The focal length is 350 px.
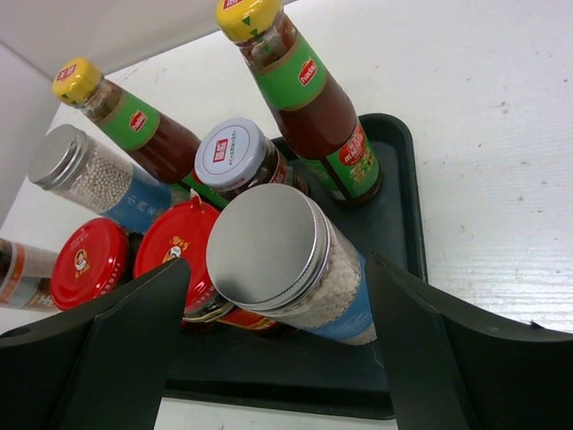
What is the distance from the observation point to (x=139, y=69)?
61.3 cm

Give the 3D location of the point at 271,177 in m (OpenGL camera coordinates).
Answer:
(-0.013, 0.032, -0.277)

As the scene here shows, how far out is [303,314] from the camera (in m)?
0.163

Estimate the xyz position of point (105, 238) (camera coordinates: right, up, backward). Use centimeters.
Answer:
(-11.9, -1.3, -22.7)

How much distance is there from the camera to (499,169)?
26.6cm

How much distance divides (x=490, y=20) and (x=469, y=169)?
0.160 m

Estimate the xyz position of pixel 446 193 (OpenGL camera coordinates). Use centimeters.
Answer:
(12.5, 2.0, -27.8)

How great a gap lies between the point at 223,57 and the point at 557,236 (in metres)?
0.454

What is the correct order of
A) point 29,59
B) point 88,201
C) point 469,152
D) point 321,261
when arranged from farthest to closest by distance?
point 29,59 > point 88,201 > point 469,152 > point 321,261

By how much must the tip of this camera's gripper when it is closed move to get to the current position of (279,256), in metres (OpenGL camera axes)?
(0.002, 0.003, 0.002)

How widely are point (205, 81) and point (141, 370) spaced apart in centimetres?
47.0

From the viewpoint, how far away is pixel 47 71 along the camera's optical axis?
75.4 centimetres

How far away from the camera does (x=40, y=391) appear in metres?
0.061

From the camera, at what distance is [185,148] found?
29.2 centimetres

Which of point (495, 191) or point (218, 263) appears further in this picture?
point (495, 191)

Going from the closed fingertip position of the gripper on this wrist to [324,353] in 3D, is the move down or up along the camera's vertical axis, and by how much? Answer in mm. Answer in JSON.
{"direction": "down", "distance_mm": 84}

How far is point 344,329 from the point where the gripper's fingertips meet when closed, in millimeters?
79

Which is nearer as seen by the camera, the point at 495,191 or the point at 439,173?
the point at 495,191

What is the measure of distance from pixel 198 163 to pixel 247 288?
0.160 metres

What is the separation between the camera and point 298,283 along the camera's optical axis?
5.55 inches

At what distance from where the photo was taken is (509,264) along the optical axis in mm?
237

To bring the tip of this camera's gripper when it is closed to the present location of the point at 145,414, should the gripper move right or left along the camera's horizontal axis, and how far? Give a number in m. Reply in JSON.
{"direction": "left", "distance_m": 0.037}

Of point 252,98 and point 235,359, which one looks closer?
point 235,359

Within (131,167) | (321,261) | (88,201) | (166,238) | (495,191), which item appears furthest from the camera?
(131,167)

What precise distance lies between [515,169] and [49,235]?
59.4 centimetres

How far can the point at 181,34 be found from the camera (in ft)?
2.014

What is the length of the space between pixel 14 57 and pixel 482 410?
955 millimetres
